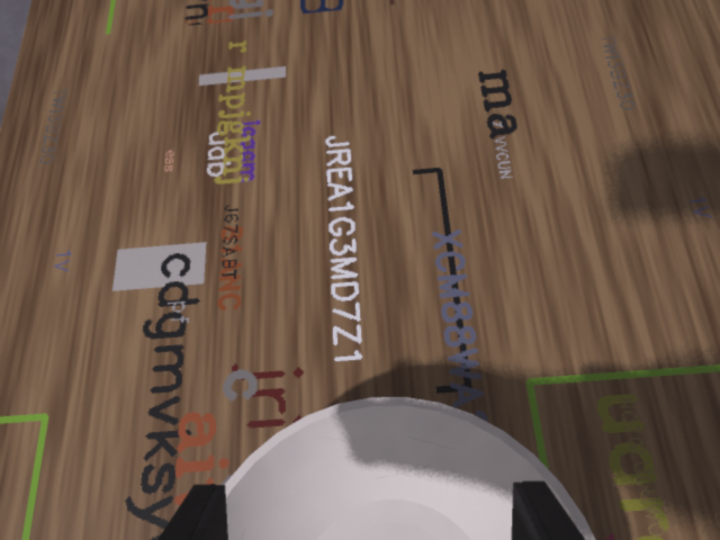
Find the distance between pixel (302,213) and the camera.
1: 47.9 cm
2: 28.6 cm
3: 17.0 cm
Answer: 2
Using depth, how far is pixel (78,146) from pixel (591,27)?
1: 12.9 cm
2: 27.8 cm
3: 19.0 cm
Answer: 2
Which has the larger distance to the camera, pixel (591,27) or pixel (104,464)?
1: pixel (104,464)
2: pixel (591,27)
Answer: 2
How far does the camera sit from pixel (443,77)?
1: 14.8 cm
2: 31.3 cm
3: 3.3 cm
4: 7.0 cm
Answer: 2
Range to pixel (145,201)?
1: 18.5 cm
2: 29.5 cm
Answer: 2
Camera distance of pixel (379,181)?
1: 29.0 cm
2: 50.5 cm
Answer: 1
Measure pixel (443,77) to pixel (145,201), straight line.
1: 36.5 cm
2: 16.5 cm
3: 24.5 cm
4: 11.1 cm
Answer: 2
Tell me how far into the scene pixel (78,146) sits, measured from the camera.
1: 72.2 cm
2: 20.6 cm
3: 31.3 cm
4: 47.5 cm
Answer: 3
